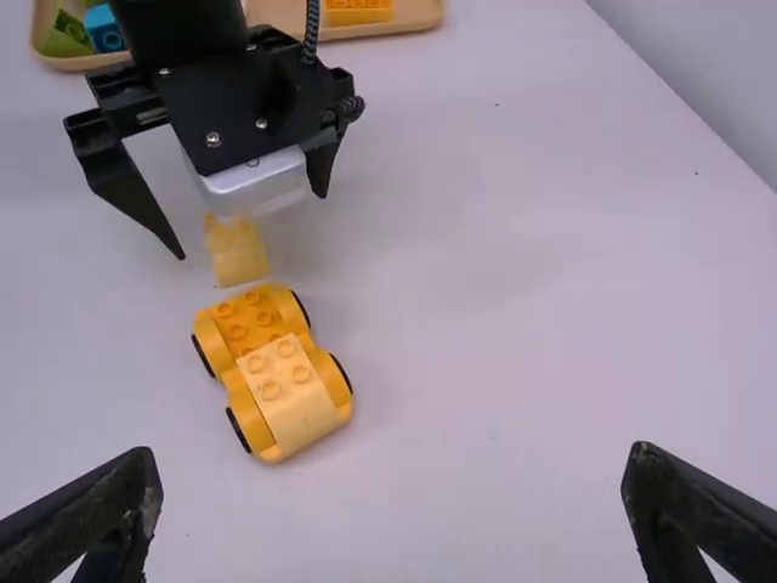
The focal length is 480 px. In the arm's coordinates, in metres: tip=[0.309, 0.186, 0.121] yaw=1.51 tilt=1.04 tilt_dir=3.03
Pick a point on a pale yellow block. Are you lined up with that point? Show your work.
Pale yellow block: at (284, 383)
Where the gripper would land if lowered vertically: (368, 554)
Gap right in the picture: about -0.043 m
Gap up in the picture: about 0.069 m
Picture right, in the arm's axes = (cos(yaw), sin(yaw)) = (cos(1.51), sin(1.51)) = (0.061, 0.998)
Picture up, in the arm's axes = (-sin(yaw), cos(yaw)) = (-0.998, 0.061)
Move = gap right * picture right + gap up * picture up = -0.043 * (0.061, 0.998) + 0.069 * (-0.998, 0.061) = (-0.071, -0.039) m
New position = tip + move = (0.309, 0.186) + (-0.071, -0.039) = (0.238, 0.147) m
Length of the move = sqrt((-0.071)^2 + (-0.039)^2) = 0.081 m
Lined up (within 0.02 m)? 0.081 >= 0.02, so no
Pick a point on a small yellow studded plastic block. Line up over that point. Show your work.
Small yellow studded plastic block: at (236, 245)
Where the gripper would land if lowered vertically: (368, 554)
Gap right in the picture: about -0.085 m
Gap up in the picture: about 0.165 m
Picture right, in the arm's axes = (cos(yaw), sin(yaw)) = (cos(1.51), sin(1.51)) = (0.061, 0.998)
Picture up, in the arm's axes = (-sin(yaw), cos(yaw)) = (-0.998, 0.061)
Move = gap right * picture right + gap up * picture up = -0.085 * (0.061, 0.998) + 0.165 * (-0.998, 0.061) = (-0.170, -0.075) m
New position = tip + move = (0.309, 0.186) + (-0.170, -0.075) = (0.139, 0.111) m
Length of the move = sqrt((-0.170)^2 + (-0.075)^2) = 0.186 m
Lined up before the move (within 0.02 m)? 0.186 >= 0.02, so no
